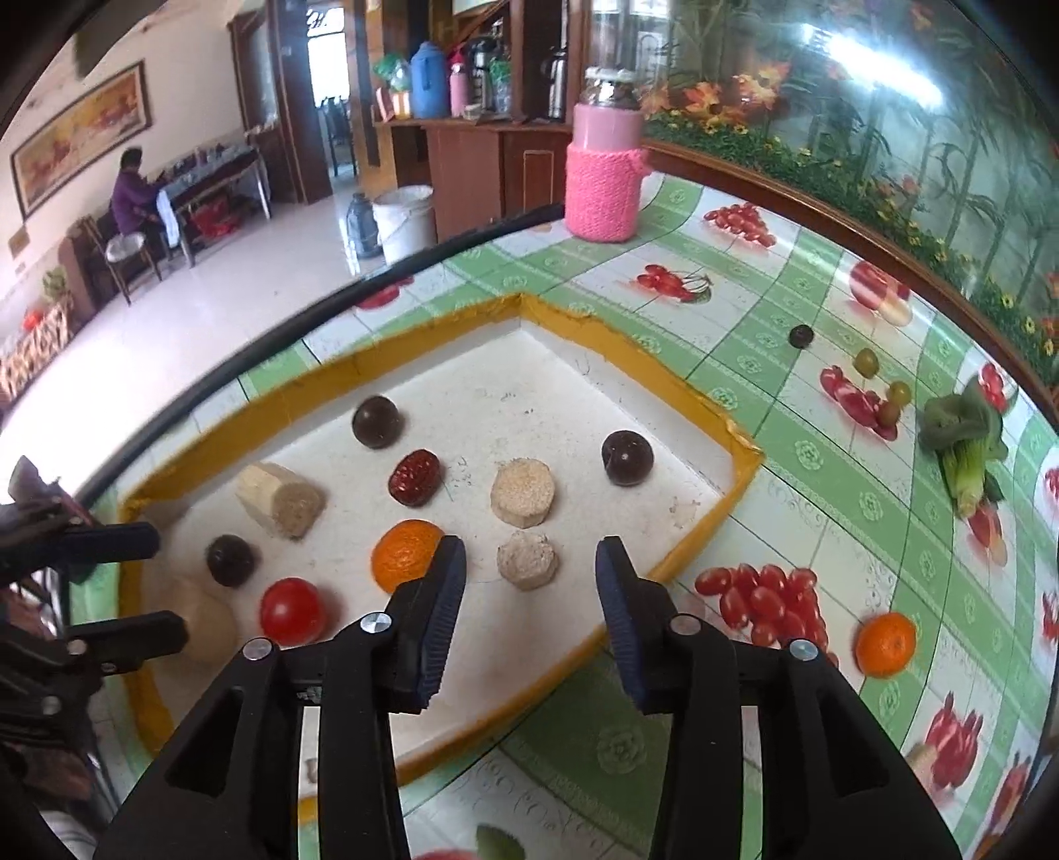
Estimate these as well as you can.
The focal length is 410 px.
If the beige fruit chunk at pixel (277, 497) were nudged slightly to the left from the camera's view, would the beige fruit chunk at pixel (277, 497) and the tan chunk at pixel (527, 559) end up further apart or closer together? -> further apart
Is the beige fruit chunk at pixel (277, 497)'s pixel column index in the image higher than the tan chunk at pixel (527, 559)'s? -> no
